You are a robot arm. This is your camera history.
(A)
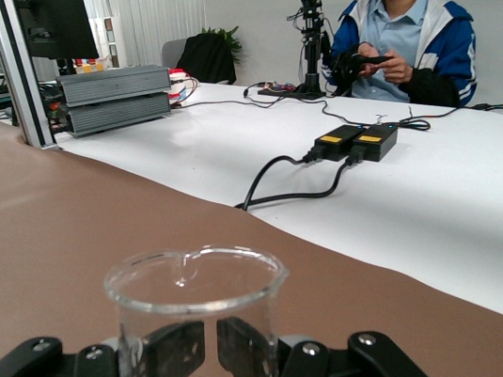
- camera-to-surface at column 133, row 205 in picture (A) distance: 451 mm
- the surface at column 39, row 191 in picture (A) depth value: 503 mm
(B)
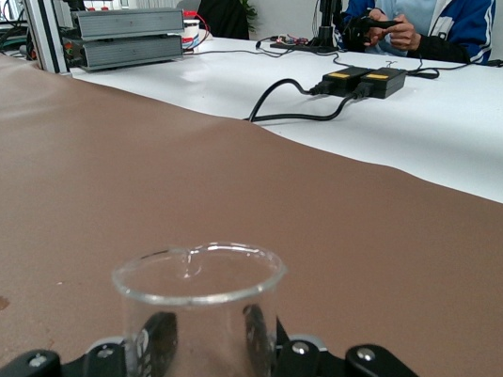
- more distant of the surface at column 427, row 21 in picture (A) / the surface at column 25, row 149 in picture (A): the surface at column 427, row 21 in picture (A)
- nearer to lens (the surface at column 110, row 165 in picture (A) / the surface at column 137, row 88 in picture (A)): the surface at column 110, row 165 in picture (A)
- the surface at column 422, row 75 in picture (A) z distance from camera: 965 mm
